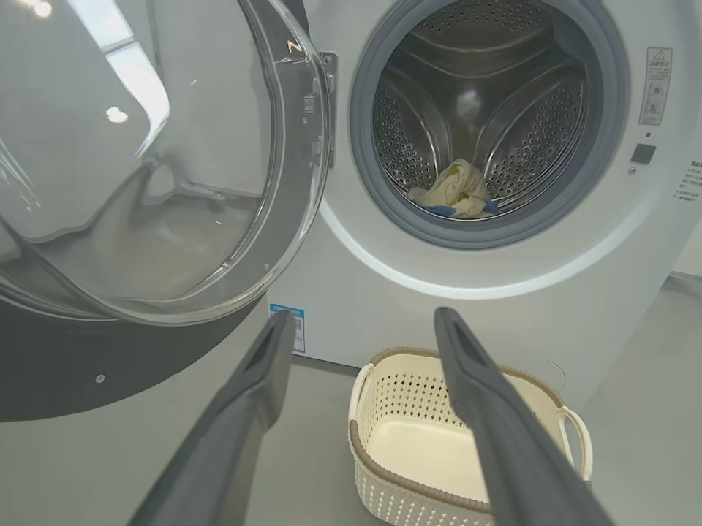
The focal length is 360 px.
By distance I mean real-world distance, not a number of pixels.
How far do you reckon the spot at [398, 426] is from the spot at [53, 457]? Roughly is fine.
roughly 49 cm
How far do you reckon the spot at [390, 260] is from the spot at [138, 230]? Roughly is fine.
roughly 35 cm
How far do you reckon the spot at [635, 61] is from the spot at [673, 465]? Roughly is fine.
roughly 60 cm
